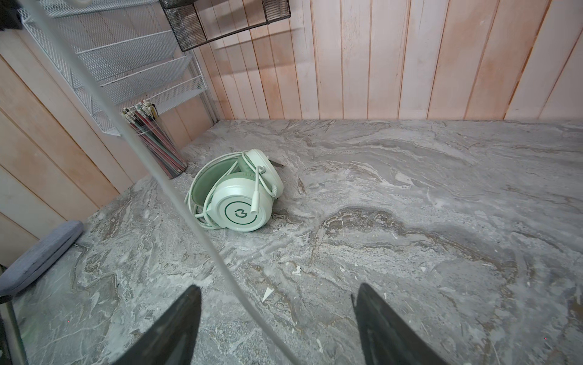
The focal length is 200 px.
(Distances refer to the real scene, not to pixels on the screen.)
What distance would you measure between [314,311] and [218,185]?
21.3 centimetres

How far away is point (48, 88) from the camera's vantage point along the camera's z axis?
1.698 feet

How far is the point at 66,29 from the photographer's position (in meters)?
0.502

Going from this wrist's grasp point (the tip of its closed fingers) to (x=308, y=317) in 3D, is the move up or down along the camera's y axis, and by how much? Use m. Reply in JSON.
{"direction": "down", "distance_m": 0.103}

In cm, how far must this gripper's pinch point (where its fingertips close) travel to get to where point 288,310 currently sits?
18.8

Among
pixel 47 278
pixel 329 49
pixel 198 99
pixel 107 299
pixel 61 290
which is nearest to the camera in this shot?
pixel 107 299

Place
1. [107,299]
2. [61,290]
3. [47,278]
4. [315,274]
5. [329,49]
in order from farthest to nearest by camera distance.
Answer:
[329,49]
[47,278]
[61,290]
[107,299]
[315,274]

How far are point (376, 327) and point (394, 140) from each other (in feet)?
1.502

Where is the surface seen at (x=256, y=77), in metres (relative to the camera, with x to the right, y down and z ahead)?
(-0.074, -0.331, 0.715)

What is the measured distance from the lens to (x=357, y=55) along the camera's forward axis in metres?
0.524

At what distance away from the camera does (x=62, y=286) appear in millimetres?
377

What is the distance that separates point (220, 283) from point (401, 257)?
252 mm

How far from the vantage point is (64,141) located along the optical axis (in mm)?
555

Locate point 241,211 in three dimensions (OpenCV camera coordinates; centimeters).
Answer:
(-5.7, 4.9, 32.5)

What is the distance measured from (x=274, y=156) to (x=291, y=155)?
4.6cm

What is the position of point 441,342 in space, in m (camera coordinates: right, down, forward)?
(0.158, 0.148, 0.197)

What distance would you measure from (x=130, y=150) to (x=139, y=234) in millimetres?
378

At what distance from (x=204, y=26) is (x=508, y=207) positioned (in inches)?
34.69

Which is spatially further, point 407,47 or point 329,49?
point 329,49

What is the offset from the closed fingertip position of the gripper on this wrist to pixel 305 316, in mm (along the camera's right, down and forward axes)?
(35, 103, 147)

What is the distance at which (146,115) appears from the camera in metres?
0.500

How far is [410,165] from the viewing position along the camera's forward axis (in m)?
0.383

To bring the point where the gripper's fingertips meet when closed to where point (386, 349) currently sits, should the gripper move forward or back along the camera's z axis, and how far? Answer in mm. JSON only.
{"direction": "back", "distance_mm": 24}

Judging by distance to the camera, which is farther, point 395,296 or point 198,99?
point 198,99

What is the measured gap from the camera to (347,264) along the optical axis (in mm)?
276

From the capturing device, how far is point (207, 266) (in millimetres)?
328

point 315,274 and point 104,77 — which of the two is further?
point 104,77
